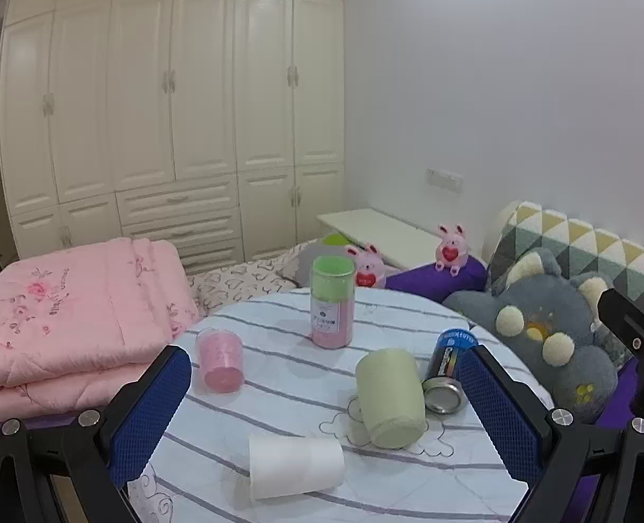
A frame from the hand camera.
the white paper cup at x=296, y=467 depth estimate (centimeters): 24.5
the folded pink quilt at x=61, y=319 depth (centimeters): 74.5
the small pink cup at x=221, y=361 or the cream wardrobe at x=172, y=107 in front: small pink cup
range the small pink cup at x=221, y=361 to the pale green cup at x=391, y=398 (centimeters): 21.2
